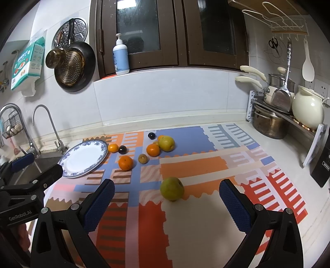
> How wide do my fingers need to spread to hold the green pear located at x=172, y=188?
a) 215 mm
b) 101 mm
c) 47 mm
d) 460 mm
c) 47 mm
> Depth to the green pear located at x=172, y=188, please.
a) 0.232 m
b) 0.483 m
a) 0.232 m
